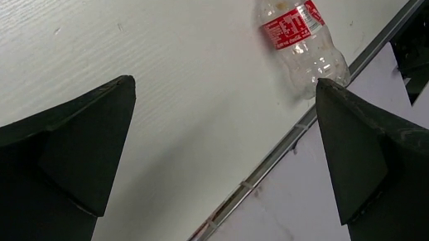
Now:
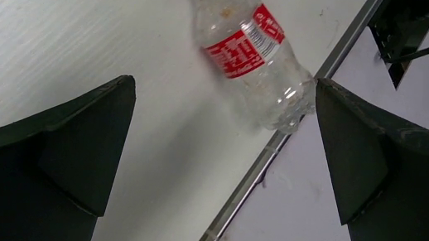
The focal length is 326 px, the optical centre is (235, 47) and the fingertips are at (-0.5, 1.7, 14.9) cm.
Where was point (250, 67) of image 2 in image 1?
[299, 37]
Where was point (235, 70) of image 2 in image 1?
[287, 40]
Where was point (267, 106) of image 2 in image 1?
[307, 82]
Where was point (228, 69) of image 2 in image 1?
[281, 40]
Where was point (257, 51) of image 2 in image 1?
[306, 26]
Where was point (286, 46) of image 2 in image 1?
[326, 29]
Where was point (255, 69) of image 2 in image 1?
[303, 40]
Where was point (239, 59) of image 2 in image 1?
[292, 31]
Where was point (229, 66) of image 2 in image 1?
[283, 37]
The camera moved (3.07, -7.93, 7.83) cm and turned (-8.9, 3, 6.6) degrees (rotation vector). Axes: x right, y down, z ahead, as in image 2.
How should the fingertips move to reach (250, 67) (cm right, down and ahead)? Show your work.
In image 1: (299, 37)
Lens distortion: small
Corrected for the turn = (299, 37) rotated by (8.9, -3, -6.6) degrees = (278, -20)
Parallax in y = -20 - 67 = -87 px
Pixels from centre = -20 - 47 = -67 px
Depth = (focal length * move down - pixels from centre * move ahead) / parallax = (326 * (-7.93) - (-67) * 7.83) / (-87) = (-2585.18 - (-524.61)) / (-87) = -2060.57 / (-87) = 23.7 cm
Right of the camera = (x - centre x) * depth / focal length = (250 - 235) * 23.7 / 326 = 1.1 cm
Down from the camera = (y - centre y) * depth / focal length = (67 - 47) * 23.7 / 326 = 1.5 cm
From the fingertips = (right, down, depth) - fingertips = (1.1, 1.5, 23.7) - (-0.5, 1.7, 14.9) = (1.6, -0.2, 8.8) cm
Between the fingers? no
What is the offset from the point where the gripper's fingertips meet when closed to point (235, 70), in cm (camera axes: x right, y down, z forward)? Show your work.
In image 1: (287, 40)
Lens distortion: small
Corrected for the turn = (287, 40) rotated by (8.9, -3, -6.6) degrees = (266, -16)
Parallax in y = -16 - 70 = -86 px
Pixels from centre = -16 - 47 = -63 px
Depth = (focal length * move down - pixels from centre * move ahead) / parallax = (326 * (-7.93) - (-63) * 7.83) / (-86) = (-2585.18 - (-493.29)) / (-86) = -2091.89 / (-86) = 24.3 cm
Right of the camera = (x - centre x) * depth / focal length = (235 - 235) * 24.3 / 326 = 0.0 cm
Down from the camera = (y - centre y) * depth / focal length = (70 - 47) * 24.3 / 326 = 1.7 cm
From the fingertips = (right, down, depth) - fingertips = (0.0, 1.7, 24.3) - (-0.5, 1.7, 14.9) = (0.5, 0.0, 9.4) cm
Between the fingers? no
